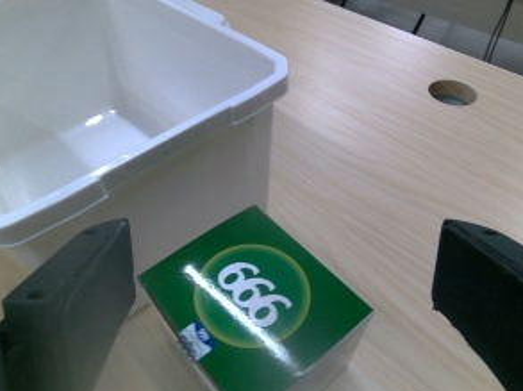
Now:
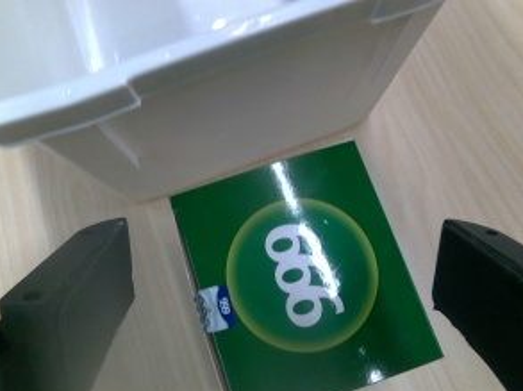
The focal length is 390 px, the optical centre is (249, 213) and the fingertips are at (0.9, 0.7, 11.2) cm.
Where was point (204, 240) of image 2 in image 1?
[172, 296]
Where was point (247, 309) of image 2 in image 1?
[221, 330]
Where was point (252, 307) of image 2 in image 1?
[225, 327]
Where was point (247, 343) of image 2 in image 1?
[229, 355]
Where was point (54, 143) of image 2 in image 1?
[36, 243]
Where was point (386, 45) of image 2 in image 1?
[250, 143]
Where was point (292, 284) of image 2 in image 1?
[248, 300]
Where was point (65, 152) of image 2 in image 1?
[40, 251]
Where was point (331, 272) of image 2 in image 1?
[273, 283]
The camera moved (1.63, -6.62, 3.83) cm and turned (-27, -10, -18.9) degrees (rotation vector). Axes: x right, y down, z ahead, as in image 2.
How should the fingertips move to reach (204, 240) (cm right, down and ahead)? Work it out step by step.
Match in image 1: (172, 296)
Lens distortion: small
Without the rotation = (172, 296) rotated by (27, 10, 18.9) degrees = (248, 93)
Parallax in y = 93 − 240 = -147 px
Pixels from centre = 93 − 213 = -120 px
Depth = (focal length × move down − pixels from centre × move ahead) ÷ parallax = (390 × (-6.62) − (-120) × 3.83) ÷ (-147) = (-2581.8 − (-459.6)) ÷ (-147) = -2122.2 ÷ (-147) = 14.4 cm
Right of the camera = (x − centre x) × depth ÷ focal length = (204 − 249) × 14.4 ÷ 390 = -1.7 cm
Down from the camera = (y − centre y) × depth ÷ focal length = (240 − 213) × 14.4 ÷ 390 = 1.0 cm
From the fingertips = (right, down, depth) − fingertips = (-1.7, 1.0, 14.4) − (0.9, 0.7, 11.2) = (-2.6, 0.3, 3.2) cm
Would the fingertips close on that exact spot? no
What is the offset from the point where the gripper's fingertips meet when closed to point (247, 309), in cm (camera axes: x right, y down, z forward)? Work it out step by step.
Match in image 1: (221, 330)
Lens distortion: small
Without the rotation = (221, 330) rotated by (27, 10, 18.9) degrees = (284, 141)
Parallax in y = 141 − 309 = -168 px
Pixels from centre = 141 − 213 = -72 px
Depth = (focal length × move down − pixels from centre × move ahead) ÷ parallax = (390 × (-6.62) − (-72) × 3.83) ÷ (-168) = (-2581.8 − (-275.76)) ÷ (-168) = -2306.04 ÷ (-168) = 13.7 cm
Right of the camera = (x − centre x) × depth ÷ focal length = (247 − 249) × 13.7 ÷ 390 = -0.1 cm
Down from the camera = (y − centre y) × depth ÷ focal length = (309 − 213) × 13.7 ÷ 390 = 3.4 cm
From the fingertips = (right, down, depth) − fingertips = (-0.1, 3.4, 13.7) − (0.9, 0.7, 11.2) = (-1.0, 2.7, 2.5) cm
Would the fingertips close on that exact spot? no
